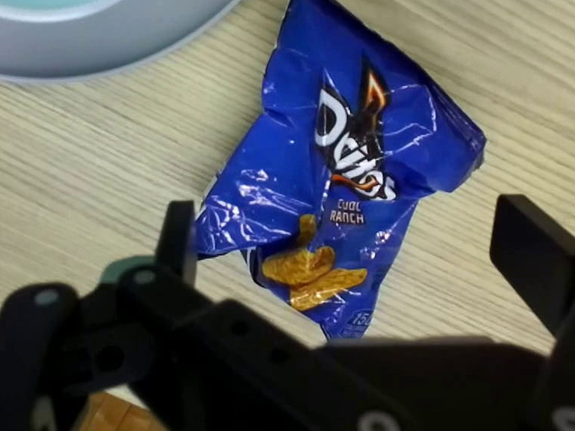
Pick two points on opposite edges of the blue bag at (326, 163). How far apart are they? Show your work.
True span ≈ 12.4 cm
Opposite edges: (254, 278), (399, 49)
Span in the image = √((399 - 254)² + (278 - 49)²) = 271 px
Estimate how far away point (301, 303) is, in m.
0.258
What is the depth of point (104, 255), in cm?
30.7
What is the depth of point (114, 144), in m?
0.286
